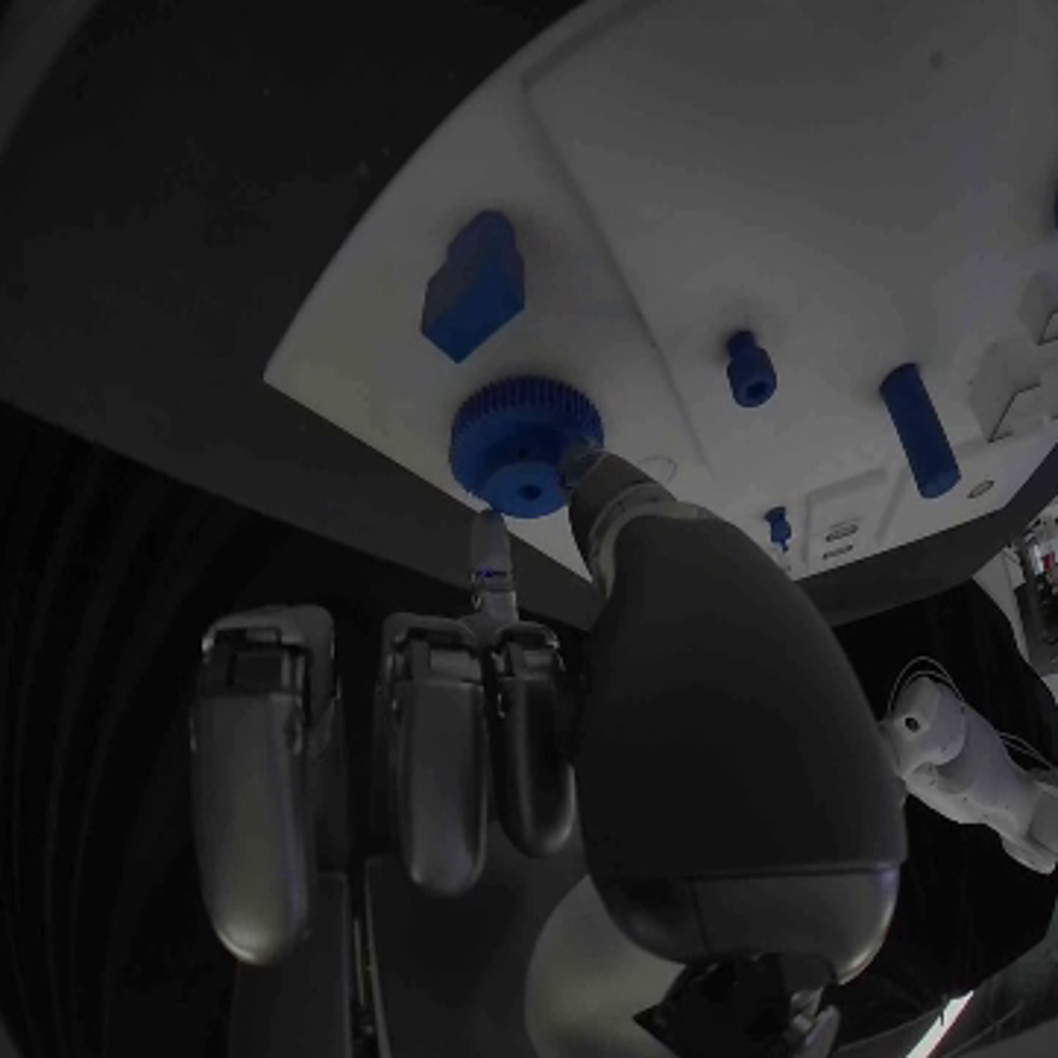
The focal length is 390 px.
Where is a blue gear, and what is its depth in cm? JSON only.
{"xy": [508, 438], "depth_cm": 13.1}
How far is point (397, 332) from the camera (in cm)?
10.3
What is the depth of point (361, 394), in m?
0.121
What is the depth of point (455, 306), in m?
0.072
